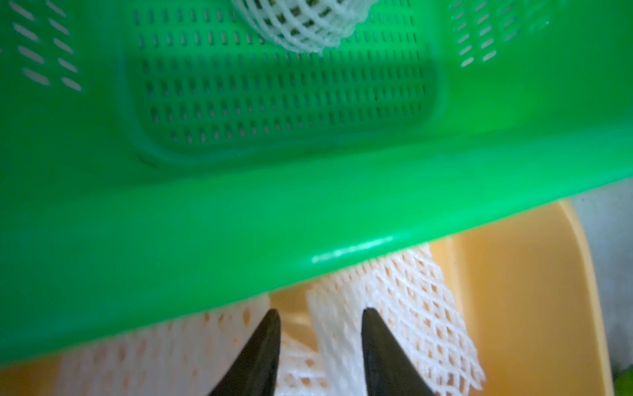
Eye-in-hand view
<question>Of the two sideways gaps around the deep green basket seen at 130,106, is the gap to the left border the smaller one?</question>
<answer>Yes.</answer>
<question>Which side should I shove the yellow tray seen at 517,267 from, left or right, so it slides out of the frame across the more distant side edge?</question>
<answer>Right.</answer>
